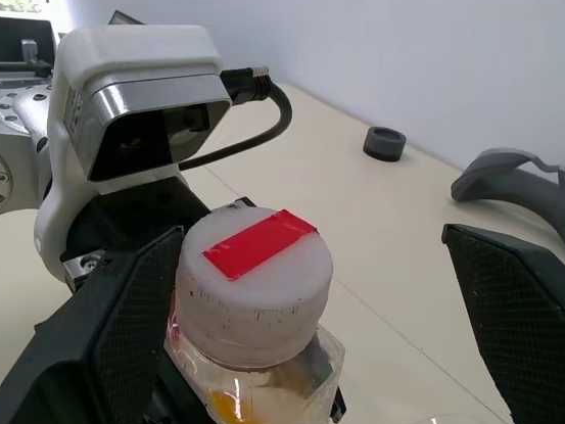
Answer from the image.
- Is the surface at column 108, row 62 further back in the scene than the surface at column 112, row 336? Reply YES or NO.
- YES.
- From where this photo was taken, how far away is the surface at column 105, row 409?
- Approximately 6.1cm.
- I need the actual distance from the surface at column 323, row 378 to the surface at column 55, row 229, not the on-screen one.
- Approximately 11.6cm.
